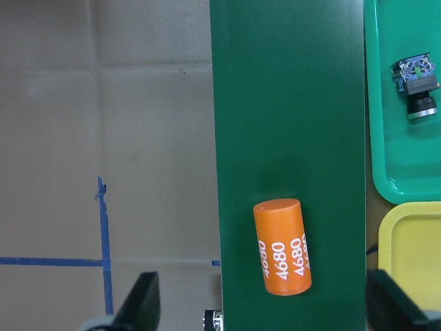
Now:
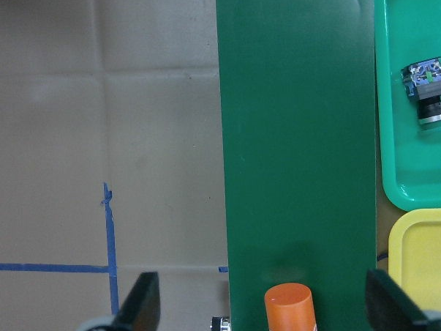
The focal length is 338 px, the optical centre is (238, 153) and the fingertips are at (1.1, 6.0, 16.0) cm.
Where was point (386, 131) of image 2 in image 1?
[376, 125]
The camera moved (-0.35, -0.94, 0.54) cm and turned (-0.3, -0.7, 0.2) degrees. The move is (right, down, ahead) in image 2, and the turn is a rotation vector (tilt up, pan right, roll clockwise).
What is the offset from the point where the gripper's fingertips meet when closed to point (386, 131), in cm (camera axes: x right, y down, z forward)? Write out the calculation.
In image 1: (376, 125)
Lens distortion: small
Corrected for the turn = (376, 125) rotated by (0.3, 0.7, -0.2) degrees = (381, 123)
Disparity in y = 123 - 131 = -8 px, too small to triangulate
Depth ≈ 36.6 cm
Right of the camera = (x - centre x) × depth / focal length = (386 - 238) × 36.6 / 338 = 16.0 cm
Down from the camera = (y - centre y) × depth / focal length = (131 - 153) × 36.6 / 338 = -2.4 cm
Offset = (right, down, depth) - fingertips = (16.0, -2.4, 36.6) - (1.1, 6.0, 16.0) = (14.9, -8.4, 20.6) cm
If I closed now, would that point be between the fingertips? no
